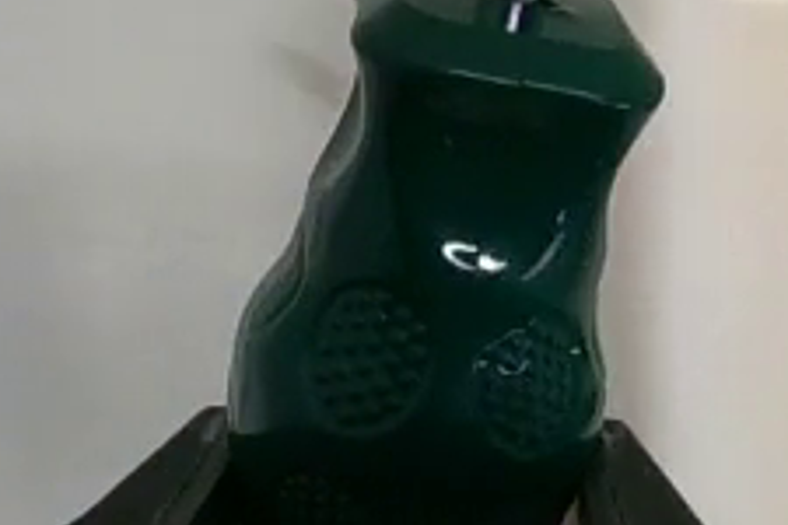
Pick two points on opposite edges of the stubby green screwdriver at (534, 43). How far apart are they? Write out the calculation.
Actual size: about 2.7 cm
Edges: (360, 13), (653, 65)
Size in pixels = sqrt((653 - 360)^2 + (65 - 13)^2) = 298 px
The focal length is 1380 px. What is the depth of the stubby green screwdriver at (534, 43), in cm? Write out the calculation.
Depth = focal length * actual size / size in pixels = 1380 * 2.7 / 298 = 12.5 cm
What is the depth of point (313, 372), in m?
0.124
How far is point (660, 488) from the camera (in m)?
0.117
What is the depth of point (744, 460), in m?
0.339
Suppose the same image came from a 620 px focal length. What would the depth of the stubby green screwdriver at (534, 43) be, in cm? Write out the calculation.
Depth = focal length * actual size / size in pixels = 620 * 2.7 / 298 = 5.6 cm
